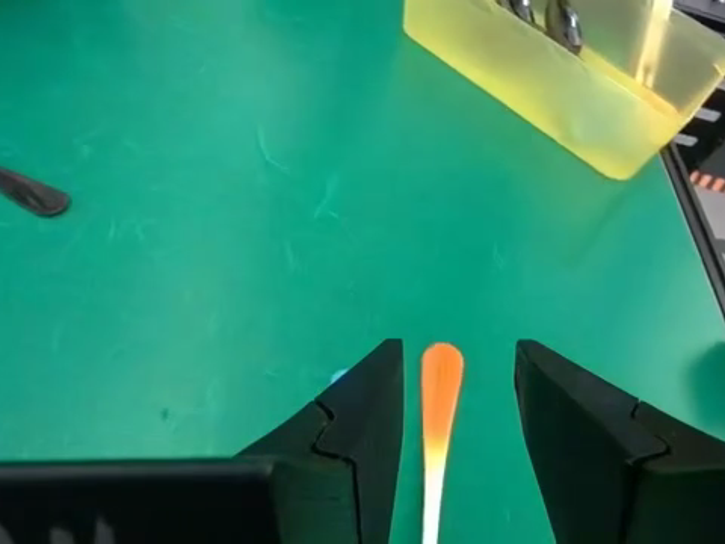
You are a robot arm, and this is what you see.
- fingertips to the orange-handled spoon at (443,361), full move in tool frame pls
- 0.4 cm to the right / 7.3 cm down / 12.7 cm forward
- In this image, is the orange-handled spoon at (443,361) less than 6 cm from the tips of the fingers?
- No
